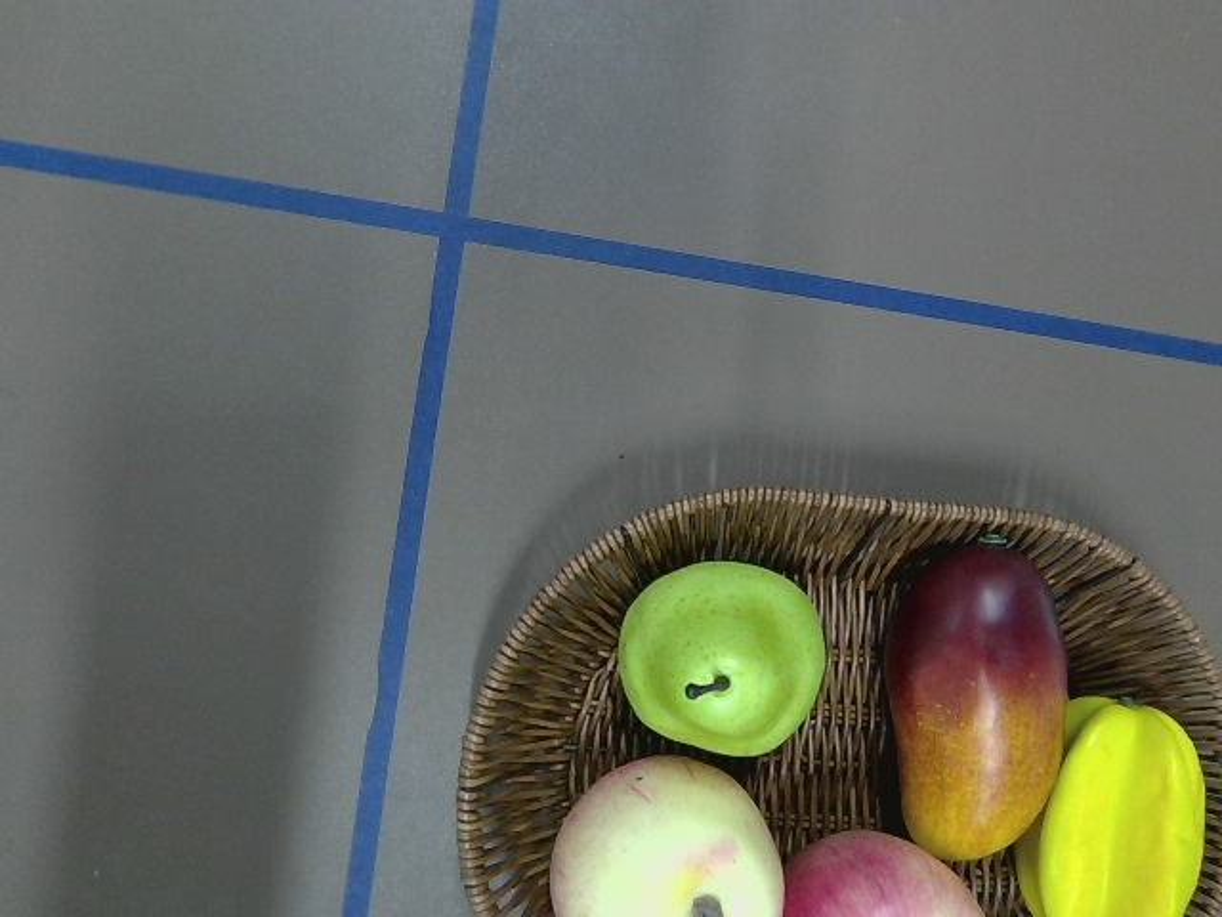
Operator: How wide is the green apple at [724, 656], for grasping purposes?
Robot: Around 2.9 inches.
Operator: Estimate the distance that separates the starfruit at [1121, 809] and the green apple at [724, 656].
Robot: Around 6.8 inches.
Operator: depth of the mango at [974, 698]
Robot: Around 12.7 inches.
